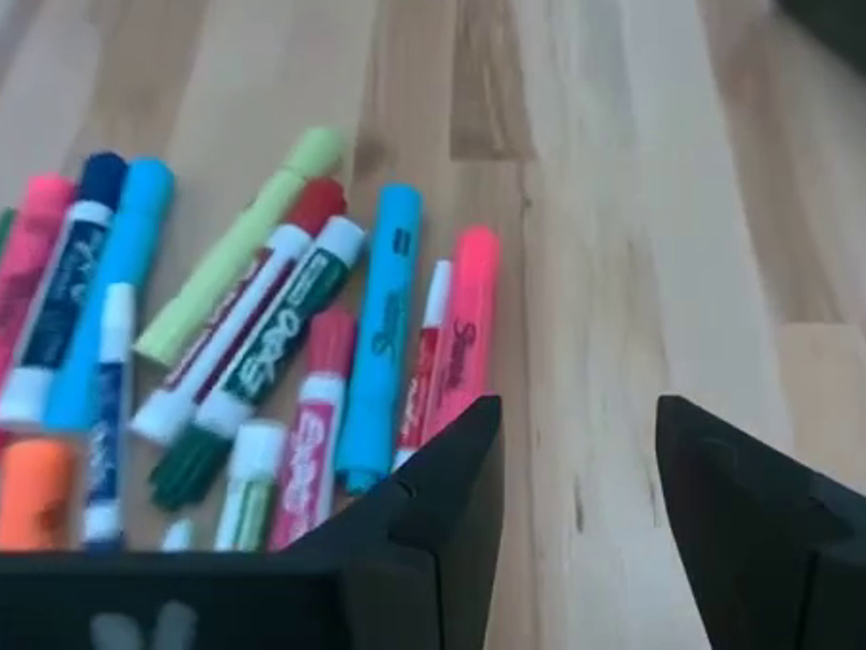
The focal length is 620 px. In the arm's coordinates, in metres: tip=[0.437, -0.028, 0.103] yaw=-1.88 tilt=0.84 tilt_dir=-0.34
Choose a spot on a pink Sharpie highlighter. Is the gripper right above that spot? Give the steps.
Pink Sharpie highlighter: pixel (465, 343)
Spot straight below the gripper: (537, 521)
Offset right in the picture ~ -0.026 m
Offset up in the picture ~ 0.060 m
Picture right, in the arm's axes = (cos(yaw), sin(yaw)) = (cos(-1.88), sin(-1.88)) = (-0.304, -0.953)
Picture up, in the arm's axes = (-sin(yaw), cos(yaw)) = (0.953, -0.304)
Move = offset right * picture right + offset up * picture up = -0.026 * (-0.304, -0.953) + 0.060 * (0.953, -0.304) = (0.065, 0.007) m
New position = tip + move = (0.437, -0.028) + (0.065, 0.007) = (0.502, -0.021) m
Distance to move = sqrt(0.065**2 + 0.007**2) = 0.065 m
Lined up (within 0.02 m)? 0.065 >= 0.02, so no
